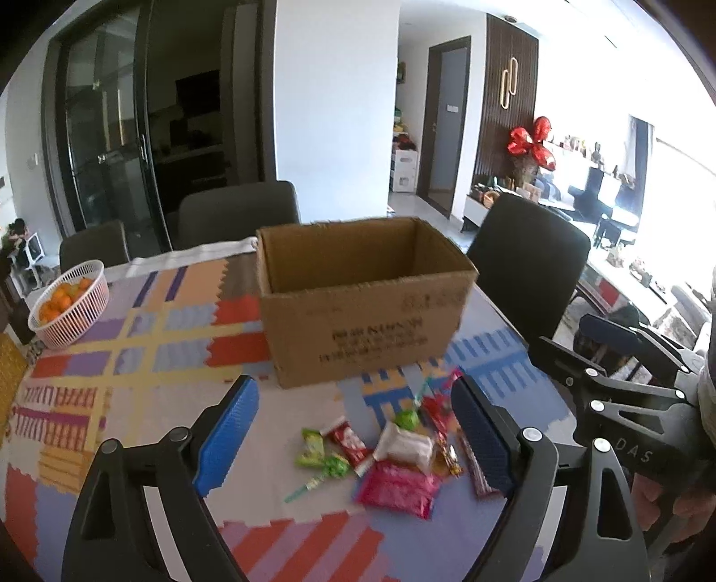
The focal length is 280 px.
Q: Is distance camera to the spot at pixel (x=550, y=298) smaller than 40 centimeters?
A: no
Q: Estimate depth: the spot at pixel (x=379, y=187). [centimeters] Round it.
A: 142 centimeters
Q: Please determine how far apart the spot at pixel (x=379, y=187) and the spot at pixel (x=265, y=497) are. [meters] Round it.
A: 1.48 meters
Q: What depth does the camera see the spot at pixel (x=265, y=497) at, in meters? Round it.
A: 0.22 meters
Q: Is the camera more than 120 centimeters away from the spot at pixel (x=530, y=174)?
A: yes
